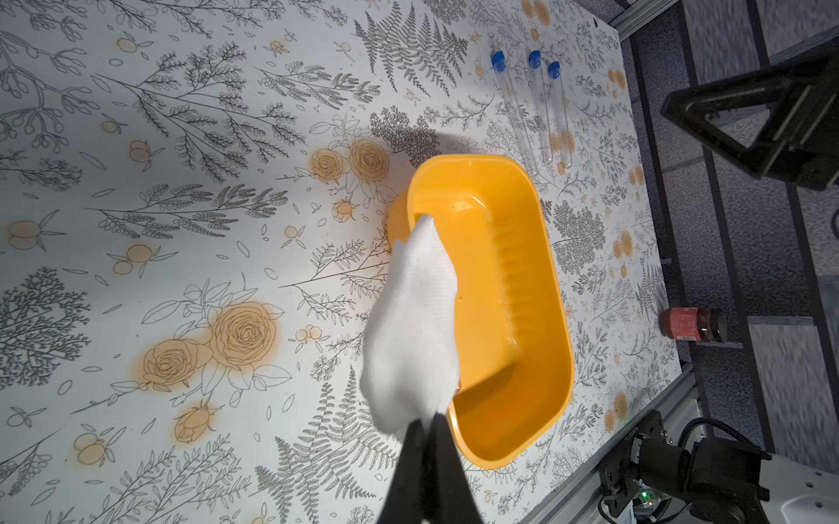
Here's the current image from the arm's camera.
What lateral offset do the fingertips have to make up to be aligned with the smooth yellow plastic tray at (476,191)? Use a full sentence. -> The TCP must translate sideways to align with the smooth yellow plastic tray, by 6.1 cm right.
Along the gripper's pointing direction, how far is the fingertip plane from the smooth yellow plastic tray? Use a full sentence. -> In the pointing direction, the distance still to close between the jaws and the smooth yellow plastic tray is 27.3 cm.
